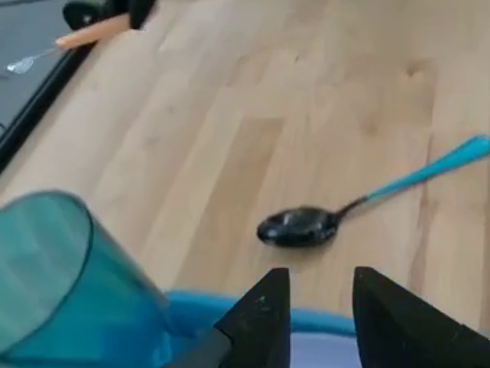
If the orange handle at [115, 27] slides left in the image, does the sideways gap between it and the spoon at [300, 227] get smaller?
No.
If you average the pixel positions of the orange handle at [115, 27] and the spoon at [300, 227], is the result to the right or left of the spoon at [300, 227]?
Left.
